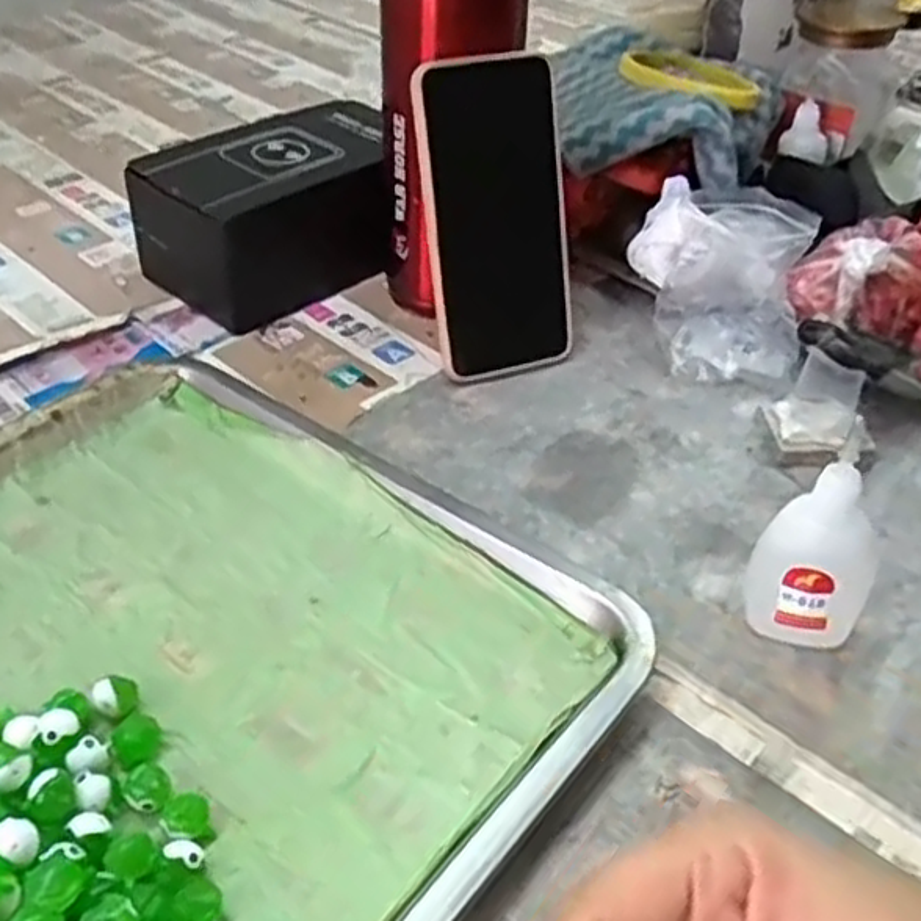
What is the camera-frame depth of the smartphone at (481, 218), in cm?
51.5
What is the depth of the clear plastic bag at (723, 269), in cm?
56.0
